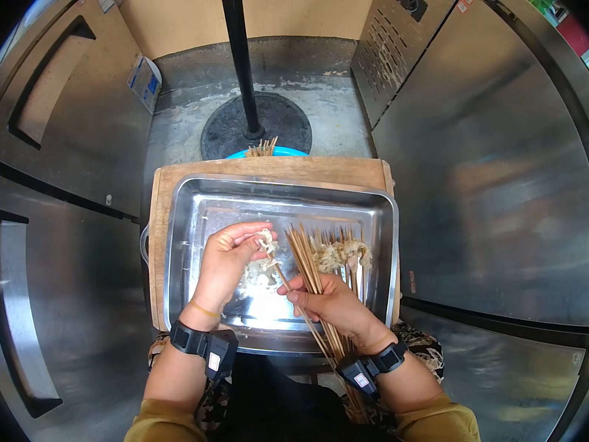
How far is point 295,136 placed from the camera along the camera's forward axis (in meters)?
0.77

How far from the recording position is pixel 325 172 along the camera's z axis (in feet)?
1.37

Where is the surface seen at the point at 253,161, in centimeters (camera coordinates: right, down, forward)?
(-7.7, -11.2, 41.4)

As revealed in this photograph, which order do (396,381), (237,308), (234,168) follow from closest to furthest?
(396,381), (237,308), (234,168)

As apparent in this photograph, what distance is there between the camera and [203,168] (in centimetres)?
40.5

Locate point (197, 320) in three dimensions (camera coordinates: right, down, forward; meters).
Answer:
(-0.117, 0.119, 0.236)

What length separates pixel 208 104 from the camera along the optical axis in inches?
32.39

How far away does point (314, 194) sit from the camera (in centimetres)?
40.1

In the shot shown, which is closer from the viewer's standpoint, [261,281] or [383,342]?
[383,342]

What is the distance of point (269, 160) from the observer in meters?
0.42

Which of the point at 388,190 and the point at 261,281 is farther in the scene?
the point at 388,190

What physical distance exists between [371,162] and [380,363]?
0.36 meters

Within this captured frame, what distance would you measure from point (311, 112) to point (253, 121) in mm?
306

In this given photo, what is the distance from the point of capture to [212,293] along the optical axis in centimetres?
24.7

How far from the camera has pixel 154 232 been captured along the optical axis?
0.38 meters

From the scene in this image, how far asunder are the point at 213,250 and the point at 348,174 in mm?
285

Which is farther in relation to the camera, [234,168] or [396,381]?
[234,168]

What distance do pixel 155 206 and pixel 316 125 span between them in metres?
0.68

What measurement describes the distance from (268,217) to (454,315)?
43.2 cm

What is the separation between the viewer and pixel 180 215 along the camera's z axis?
1.160ft

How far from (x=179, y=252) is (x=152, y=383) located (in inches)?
8.80

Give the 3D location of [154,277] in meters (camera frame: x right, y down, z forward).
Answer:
(-0.268, 0.106, 0.364)

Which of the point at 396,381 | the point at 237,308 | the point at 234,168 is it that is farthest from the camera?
the point at 234,168
